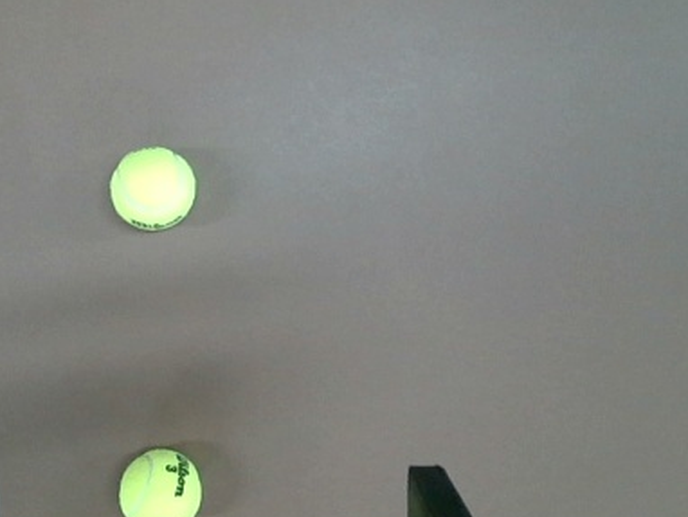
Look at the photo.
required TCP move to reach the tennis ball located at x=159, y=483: Left: 0.06 metres, down: 0.19 metres, forward: 0.37 metres
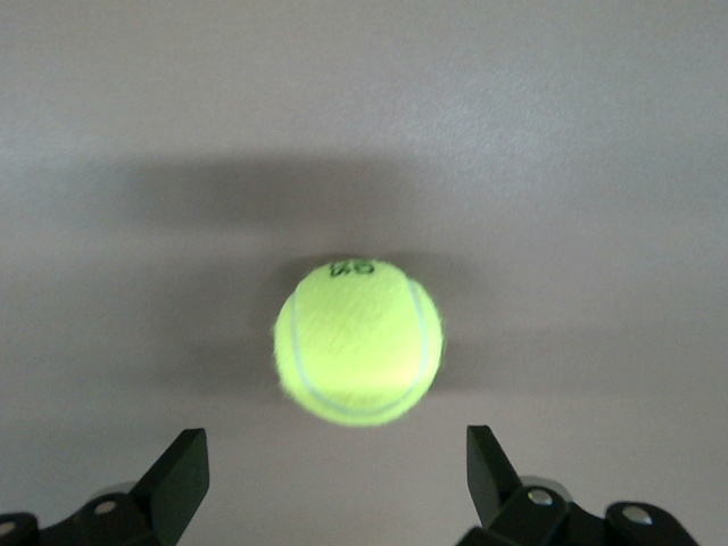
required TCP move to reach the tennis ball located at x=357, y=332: Right: 0.01 metres, up: 0.04 metres, back: 0.00 metres
